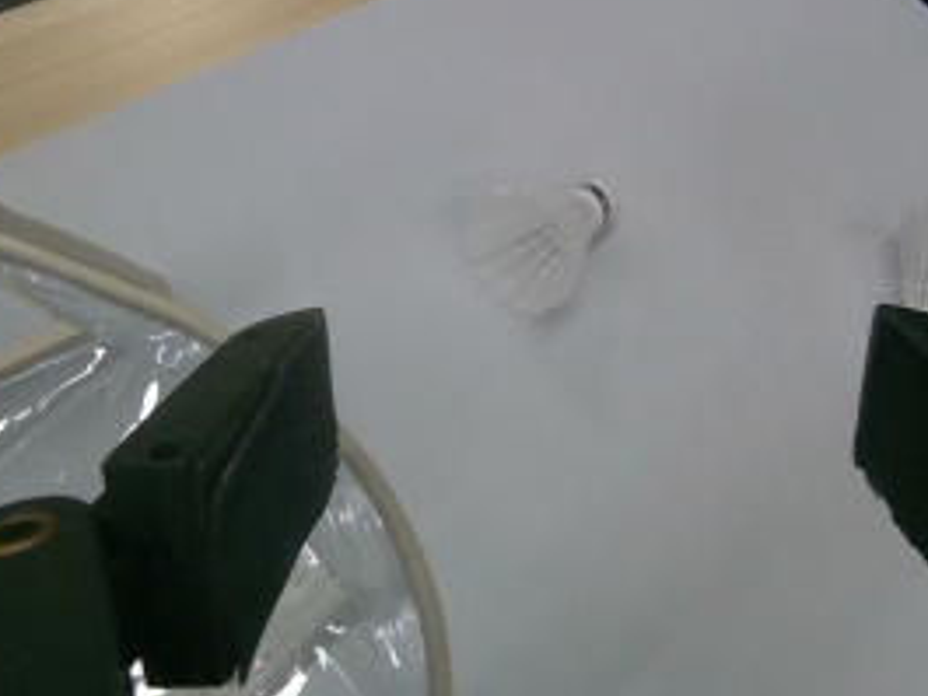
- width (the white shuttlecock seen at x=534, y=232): 2.4 in
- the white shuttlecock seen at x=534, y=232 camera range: 15.4 in
